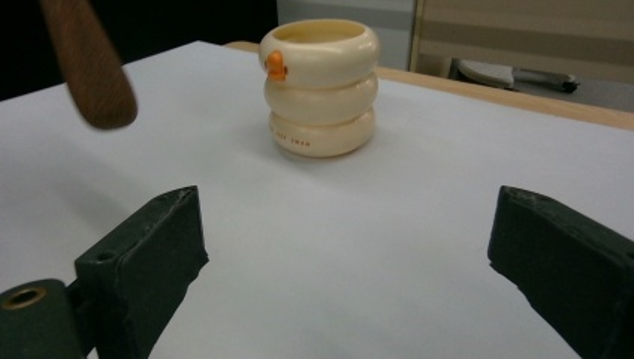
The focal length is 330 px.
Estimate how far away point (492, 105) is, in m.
0.364
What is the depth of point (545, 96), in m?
1.674
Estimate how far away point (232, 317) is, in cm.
17.9
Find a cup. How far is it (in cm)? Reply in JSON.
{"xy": [317, 53], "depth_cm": 23.7}
